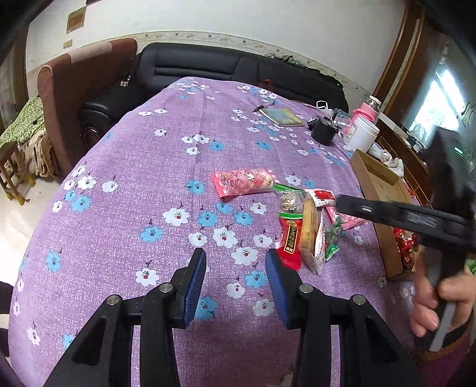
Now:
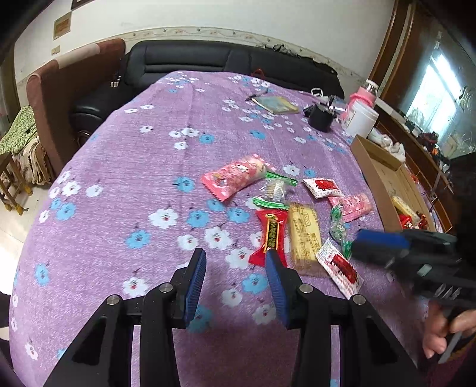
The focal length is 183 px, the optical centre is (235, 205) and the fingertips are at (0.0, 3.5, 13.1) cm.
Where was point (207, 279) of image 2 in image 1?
[213, 273]
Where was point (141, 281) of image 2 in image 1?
[153, 272]
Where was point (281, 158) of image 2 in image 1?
[285, 169]
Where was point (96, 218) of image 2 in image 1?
[111, 212]
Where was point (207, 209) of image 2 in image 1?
[216, 211]
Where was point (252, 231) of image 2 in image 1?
[255, 232]
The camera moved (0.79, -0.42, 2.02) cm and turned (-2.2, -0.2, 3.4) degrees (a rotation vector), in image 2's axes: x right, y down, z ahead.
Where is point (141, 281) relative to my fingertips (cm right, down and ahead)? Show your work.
Match in image 1: (153, 272)
Lens distortion: too large to triangulate
Depth by eye ≈ 12.9 cm
Right of the camera ≈ -7.9 cm
Down from the camera ≈ 6.4 cm
From the fingertips = (right, down, depth) − fingertips = (-7.9, 6.4, 12.9) − (0.0, 3.5, 13.1) = (-7.9, 2.9, -0.2) cm
Is that point where the fingertips would close? no
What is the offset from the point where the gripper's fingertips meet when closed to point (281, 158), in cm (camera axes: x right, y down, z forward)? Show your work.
Match in image 1: (285, 169)
Lens distortion: small
Without the rotation = (285, 169) rotated by (2.2, 0.2, -3.4) degrees = (284, 159)
Shift in x = 284 − 281 = 3 px, too small to triangulate
Depth by eye ≈ 26.6 cm
Right of the camera ≈ 7.1 cm
Down from the camera ≈ -7.1 cm
From the fingertips = (right, down, depth) − fingertips = (7.1, -7.1, 26.6) − (0.0, 3.5, 13.1) = (7.1, -10.6, 13.5) cm
Is that point where the fingertips would close? no
